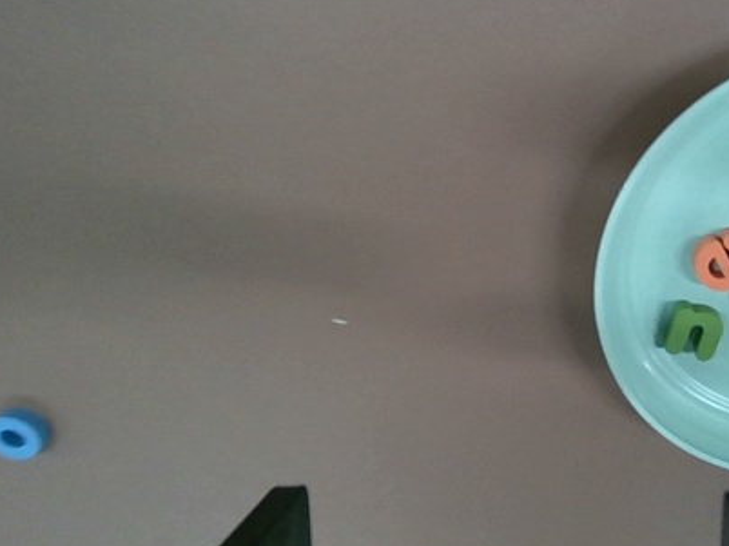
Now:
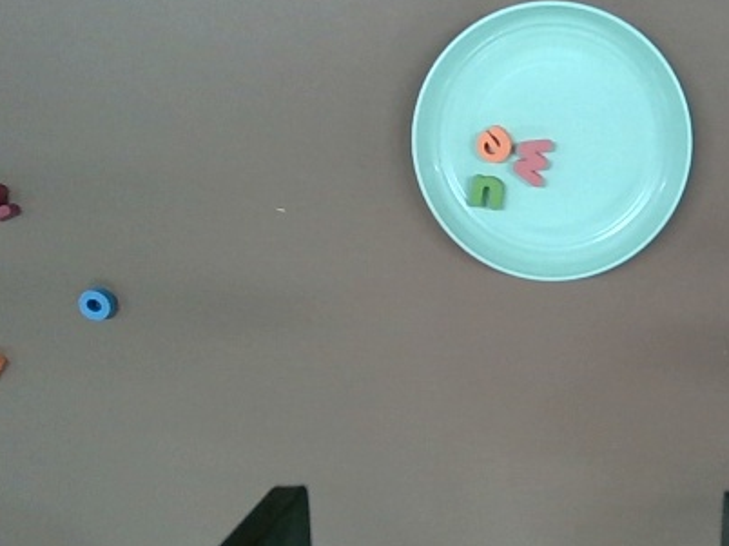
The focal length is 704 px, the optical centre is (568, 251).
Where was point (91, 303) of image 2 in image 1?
[7, 436]
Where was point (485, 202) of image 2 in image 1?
[690, 348]
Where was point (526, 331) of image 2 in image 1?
[705, 520]
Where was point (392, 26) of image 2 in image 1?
[578, 39]
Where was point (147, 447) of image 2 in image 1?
out of view
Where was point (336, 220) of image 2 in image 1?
[431, 345]
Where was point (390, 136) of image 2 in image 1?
[543, 226]
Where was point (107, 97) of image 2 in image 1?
[37, 110]
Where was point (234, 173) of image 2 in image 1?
[264, 258]
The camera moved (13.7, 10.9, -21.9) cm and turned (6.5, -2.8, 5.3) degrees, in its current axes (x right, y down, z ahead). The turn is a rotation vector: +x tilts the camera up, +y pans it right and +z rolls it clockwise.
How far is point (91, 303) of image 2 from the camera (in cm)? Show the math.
Same point in image 1: (7, 436)
Lens distortion: too large to triangulate
Depth by eye ≈ 55.3 cm
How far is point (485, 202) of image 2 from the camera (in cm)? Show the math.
Same point in image 1: (690, 348)
Lens distortion: small
Without the rotation = (690, 348) rotated by (-6.5, 2.8, -5.3) degrees = (741, 419)
Disparity in x = 741 - 485 = 256 px
Pixels from centre = 741 - 568 = 173 px
Depth = (focal length · move right - pixels from centre · move ahead) / disparity = (704 · 13.7 - 173 · (-21.9)) / 256 = (9644.8 - (-3788.7)) / 256 = 13433.5 / 256 = 52.5 cm
